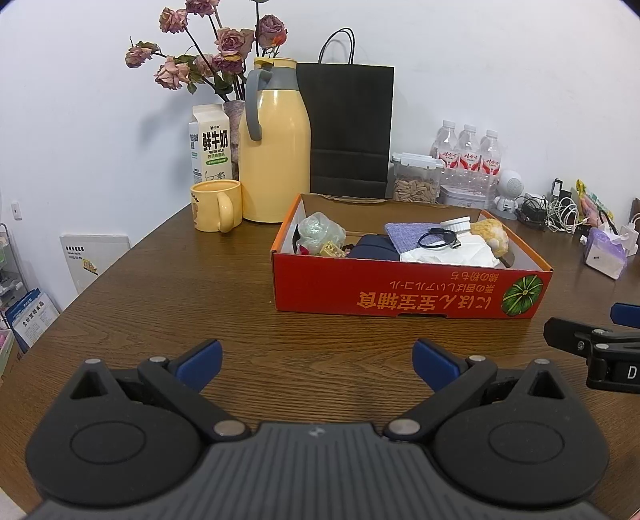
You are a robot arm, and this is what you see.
Pick the farther one: the black paper bag at (x=350, y=128) or the red cardboard box at (x=400, y=294). As for the black paper bag at (x=350, y=128) and the red cardboard box at (x=400, y=294), the farther away is the black paper bag.
Say the depth of the brown wooden table at (x=180, y=304). The distance from the camera to the brown wooden table at (x=180, y=304) is 0.323 m.
Of the greenish plastic bag at (x=320, y=232) and the milk carton at (x=210, y=144), which one is farther from the camera? Comparing how far the milk carton at (x=210, y=144) and the greenish plastic bag at (x=320, y=232) are from the camera, the farther is the milk carton.
From where this photo was taken, how far away is the yellow thermos at (x=276, y=148)? The estimated depth of the yellow thermos at (x=276, y=148) from the camera is 0.488 m.
I'd like the distance from the camera to the yellow mug at (x=216, y=204). The yellow mug at (x=216, y=204) has a depth from the camera of 0.480 m.
